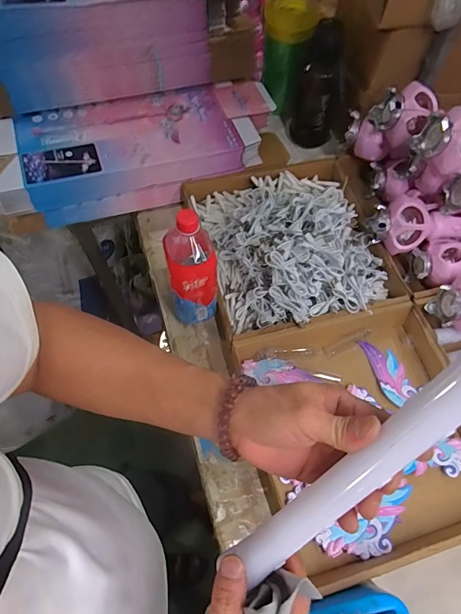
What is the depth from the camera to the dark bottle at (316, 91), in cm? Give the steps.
Opposite edges: (327, 18), (310, 149)
Physical size parallel to the image plane ≈ 28.8 cm
Apparent size = √((327 − 310)² + (149 − 18)²) = 132 px
Focal length ≈ 370 px
Distance = focal length × physical size ÷ apparent size = 370 × 28.8 ÷ 132 = 80.7 cm
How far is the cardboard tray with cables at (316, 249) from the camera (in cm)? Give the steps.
Opposite edges: (223, 312), (398, 270)
Physical size parallel to the image plane ≈ 33.6 cm
Apparent size = √((398 − 223)² + (312 − 270)²) = 180 px
Distance = focal length × physical size ÷ apparent size = 370 × 33.6 ÷ 180 = 69.1 cm
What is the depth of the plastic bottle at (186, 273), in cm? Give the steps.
Opposite edges: (182, 209), (202, 322)
Physical size parallel to the image plane ≈ 18.4 cm
Apparent size = √((202 − 182)² + (322 − 209)²) = 115 px
Distance = focal length × physical size ÷ apparent size = 370 × 18.4 ÷ 115 = 59.2 cm
